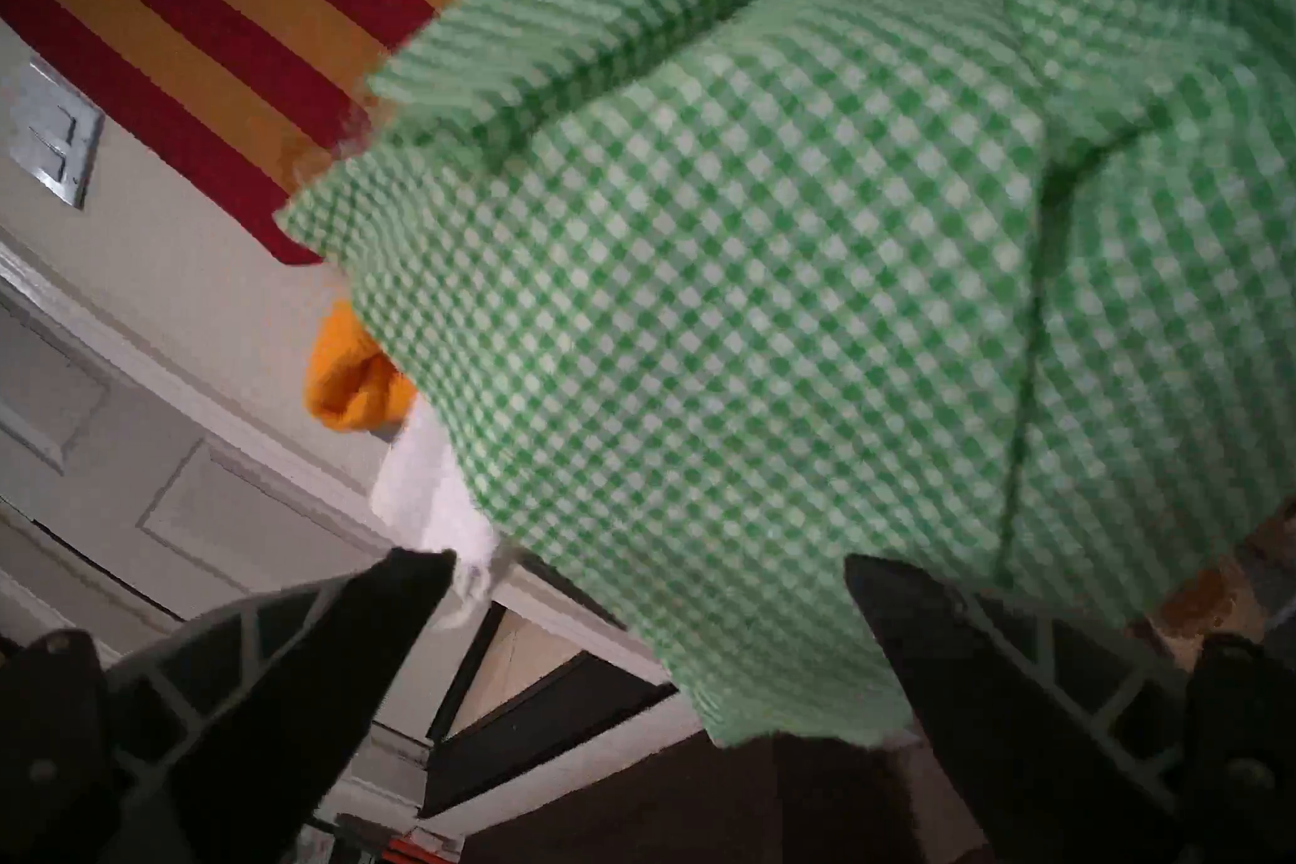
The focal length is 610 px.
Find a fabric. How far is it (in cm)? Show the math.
Position in the image: (353, 388)
Edges: (316, 340), (382, 426)
Size in the image = sqrt((382 - 316)^2 + (426 - 340)^2) = 108 px
True size ≈ 3.8 cm
Depth = focal length * true size / size in the image = 610 * 3.8 / 108 = 21.5 cm
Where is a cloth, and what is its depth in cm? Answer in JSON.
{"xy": [972, 215], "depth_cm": 8.8}
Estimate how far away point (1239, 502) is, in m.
0.10
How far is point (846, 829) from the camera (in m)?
0.79
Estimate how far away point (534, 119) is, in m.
0.12
